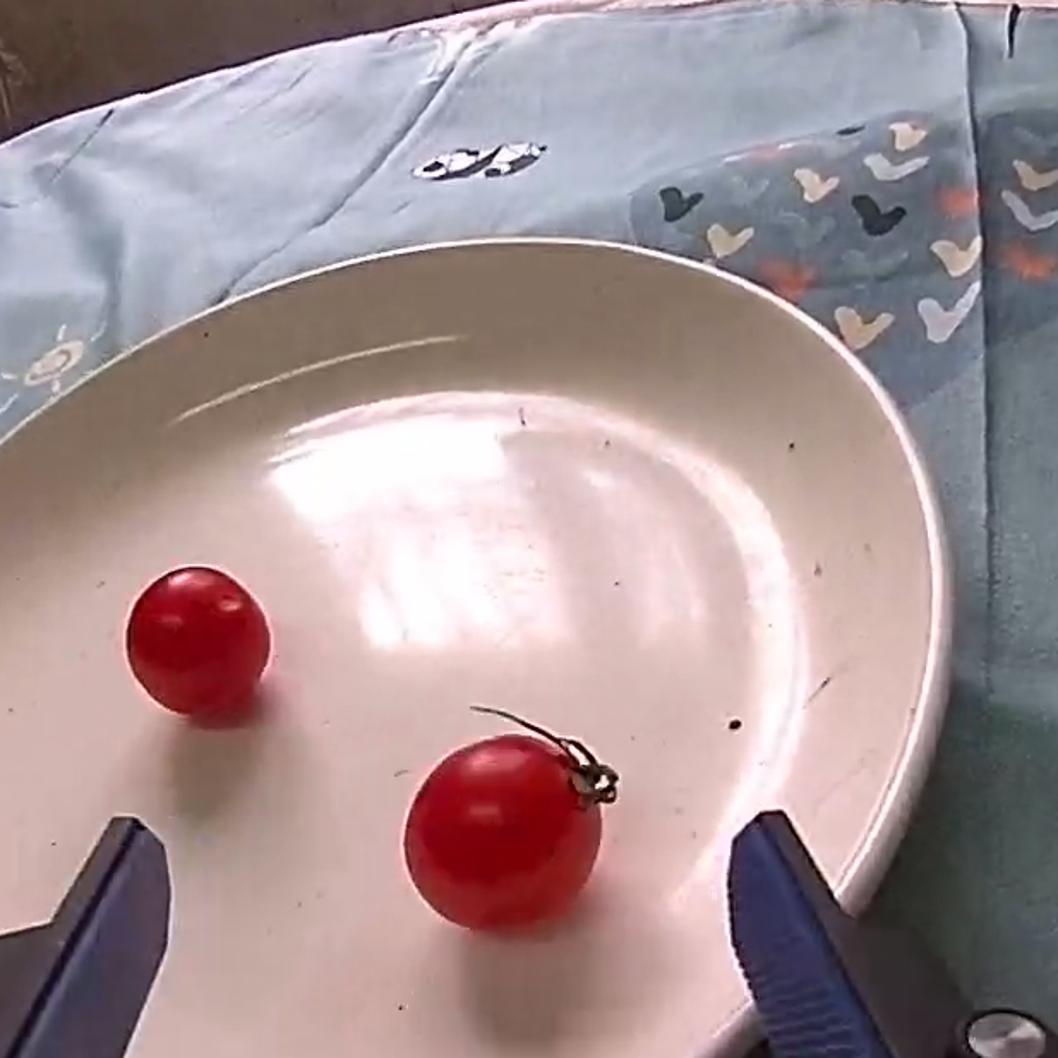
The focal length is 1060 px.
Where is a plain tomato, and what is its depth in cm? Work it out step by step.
Pixel: (198, 640)
Endpoints: (131, 609), (263, 675)
Size in pixels = √((263 − 131)² + (675 − 609)²) = 148 px
Physical size ≈ 3.0 cm
Depth = focal length × physical size / size in pixels = 1060 × 3.0 / 148 = 21.5 cm
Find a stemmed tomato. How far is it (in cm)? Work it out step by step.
Pixel: (501, 854)
Endpoints: (458, 924), (553, 736)
Size in pixels = √((553 − 458)² + (924 − 736)²) = 211 px
Physical size ≈ 3.3 cm
Depth = focal length × physical size / size in pixels = 1060 × 3.3 / 211 = 16.6 cm
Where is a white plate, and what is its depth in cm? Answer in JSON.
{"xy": [643, 511], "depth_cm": 22.6}
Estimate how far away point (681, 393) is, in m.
0.238
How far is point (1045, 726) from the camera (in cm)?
16.3
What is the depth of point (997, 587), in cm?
18.5
